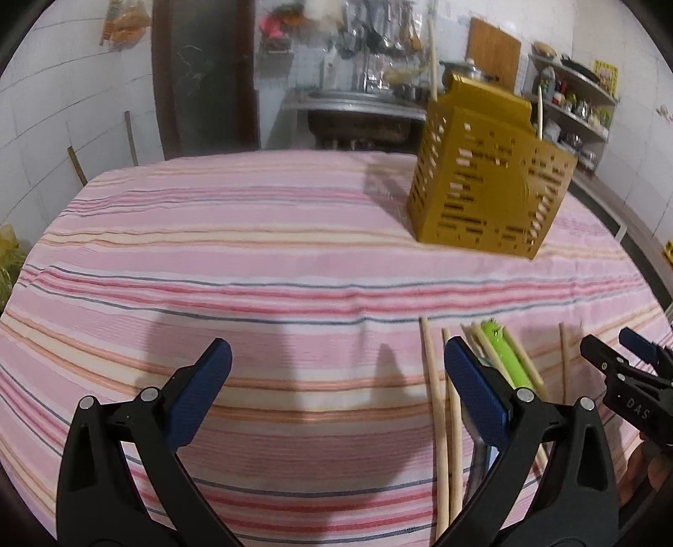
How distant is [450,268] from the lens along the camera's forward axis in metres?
0.211

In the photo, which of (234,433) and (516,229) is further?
(516,229)

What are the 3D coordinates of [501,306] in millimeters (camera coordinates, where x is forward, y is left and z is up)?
(184, -137, -31)

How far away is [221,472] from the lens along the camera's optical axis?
9.2 centimetres

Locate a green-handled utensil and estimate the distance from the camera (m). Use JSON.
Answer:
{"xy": [505, 357], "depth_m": 0.141}

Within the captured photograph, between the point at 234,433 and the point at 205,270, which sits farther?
the point at 205,270

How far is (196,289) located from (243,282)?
0.124 feet

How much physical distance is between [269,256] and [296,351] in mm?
86

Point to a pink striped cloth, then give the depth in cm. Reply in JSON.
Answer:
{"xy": [252, 252], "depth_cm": 20.7}

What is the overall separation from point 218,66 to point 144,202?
1.341m

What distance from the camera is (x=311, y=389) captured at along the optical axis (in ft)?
0.442

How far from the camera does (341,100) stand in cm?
82.4

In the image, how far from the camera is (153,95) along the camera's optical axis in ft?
3.280

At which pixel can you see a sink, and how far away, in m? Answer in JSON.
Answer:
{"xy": [353, 105], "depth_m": 0.794}

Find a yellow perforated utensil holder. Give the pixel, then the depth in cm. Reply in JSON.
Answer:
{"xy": [488, 186], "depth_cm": 19.2}

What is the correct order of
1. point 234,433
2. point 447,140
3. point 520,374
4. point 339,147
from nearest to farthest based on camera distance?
point 234,433
point 520,374
point 447,140
point 339,147

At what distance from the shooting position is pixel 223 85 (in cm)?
109.3

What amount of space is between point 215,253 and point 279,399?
0.133 metres

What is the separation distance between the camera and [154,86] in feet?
3.159

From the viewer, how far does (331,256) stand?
21.1 centimetres

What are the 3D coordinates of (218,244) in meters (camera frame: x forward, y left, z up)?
(0.211, 0.103, 0.021)
